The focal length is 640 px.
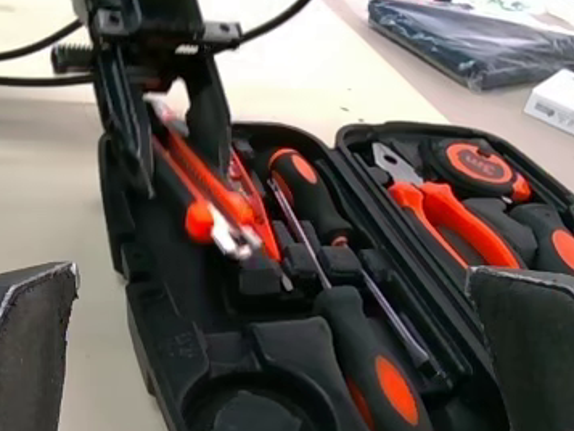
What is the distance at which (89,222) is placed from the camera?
32.6cm

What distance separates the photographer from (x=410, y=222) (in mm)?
349

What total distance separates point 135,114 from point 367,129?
0.634 ft

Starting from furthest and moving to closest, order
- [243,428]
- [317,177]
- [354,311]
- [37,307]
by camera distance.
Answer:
[317,177]
[354,311]
[243,428]
[37,307]

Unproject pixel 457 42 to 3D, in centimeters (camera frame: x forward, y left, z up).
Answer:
(65.1, -16.5, 16.8)

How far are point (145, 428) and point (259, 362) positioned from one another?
2.06 inches

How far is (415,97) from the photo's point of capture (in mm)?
588

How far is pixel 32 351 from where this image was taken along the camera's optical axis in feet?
0.251

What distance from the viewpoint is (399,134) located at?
1.485ft

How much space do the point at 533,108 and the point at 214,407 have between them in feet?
1.565

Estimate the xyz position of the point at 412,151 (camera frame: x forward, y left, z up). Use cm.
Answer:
(43.9, -8.3, 4.2)

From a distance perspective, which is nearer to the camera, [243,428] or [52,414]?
[52,414]

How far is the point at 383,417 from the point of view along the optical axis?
0.244m

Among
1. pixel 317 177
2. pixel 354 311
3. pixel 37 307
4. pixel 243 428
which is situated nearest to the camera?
pixel 37 307

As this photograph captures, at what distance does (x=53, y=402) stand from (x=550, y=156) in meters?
0.530

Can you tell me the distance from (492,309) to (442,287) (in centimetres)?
21.5

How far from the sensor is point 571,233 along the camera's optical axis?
0.391 m

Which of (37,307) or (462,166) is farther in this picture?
(462,166)

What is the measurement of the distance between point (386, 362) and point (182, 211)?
0.372 feet

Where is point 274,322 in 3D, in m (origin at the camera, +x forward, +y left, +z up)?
(0.289, 0.006, -0.049)

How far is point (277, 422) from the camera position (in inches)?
9.21

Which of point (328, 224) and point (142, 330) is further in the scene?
point (328, 224)

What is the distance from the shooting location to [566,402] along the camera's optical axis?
7.7 centimetres
